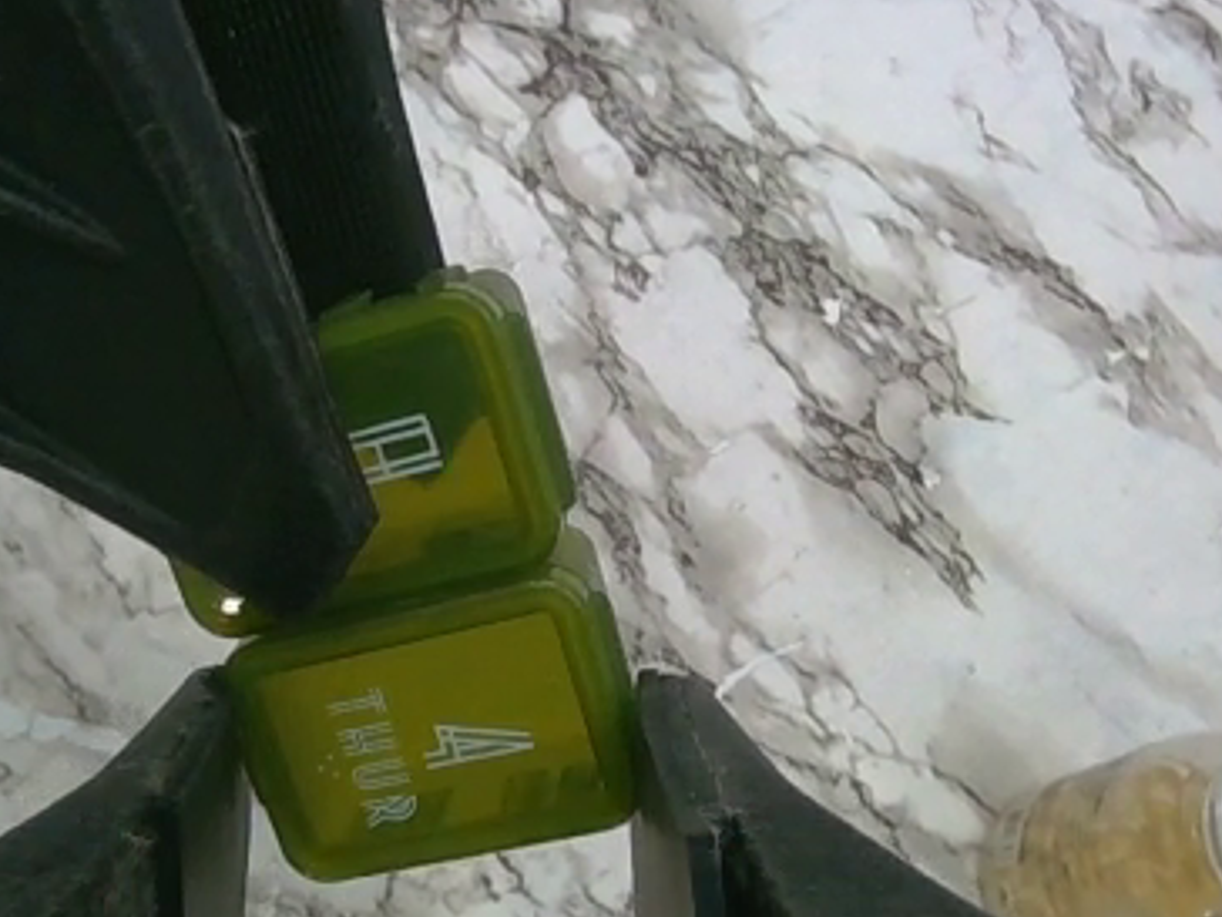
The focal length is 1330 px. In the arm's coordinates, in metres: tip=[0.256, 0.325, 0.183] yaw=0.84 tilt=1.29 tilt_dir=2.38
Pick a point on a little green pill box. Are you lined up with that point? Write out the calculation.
Little green pill box: at (434, 730)
Where the gripper would land, going straight down: (452, 695)
Offset right in the picture ≈ -0.003 m
Offset up in the picture ≈ -0.007 m
Picture right, in the arm's axes = (cos(yaw), sin(yaw)) = (cos(0.84), sin(0.84)) = (0.667, 0.745)
Picture up, in the arm's axes = (-sin(yaw), cos(yaw)) = (-0.745, 0.667)
Move = offset right * picture right + offset up * picture up = -0.003 * (0.667, 0.745) + (-0.007) * (-0.745, 0.667) = (0.003, -0.007) m
Target = tip + move = (0.256, 0.325) + (0.003, -0.007) = (0.259, 0.318) m
Length of the move = sqrt(0.003^2 + (-0.007)^2) = 0.008 m
Lined up (within 0.02 m)? 0.008 < 0.02, so yes
